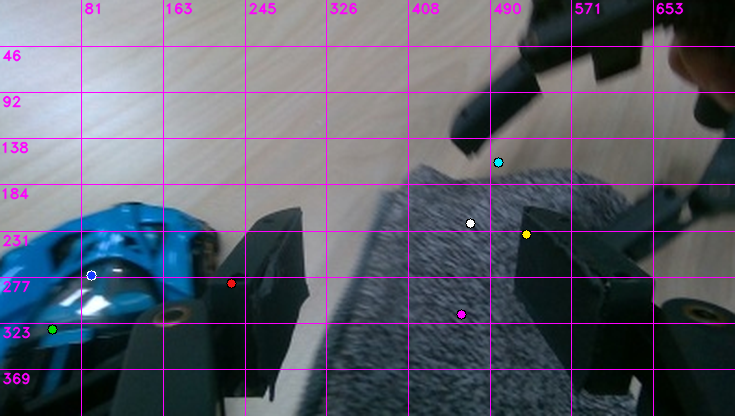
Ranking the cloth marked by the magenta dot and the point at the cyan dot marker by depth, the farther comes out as the point at the cyan dot marker.
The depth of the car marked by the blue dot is 135 millimeters.
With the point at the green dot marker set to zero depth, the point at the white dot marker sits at 56 millimeters.
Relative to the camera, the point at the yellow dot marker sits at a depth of 88 millimeters.
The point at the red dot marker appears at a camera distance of 69 millimeters.
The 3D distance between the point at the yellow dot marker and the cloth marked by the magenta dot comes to 61 millimeters.
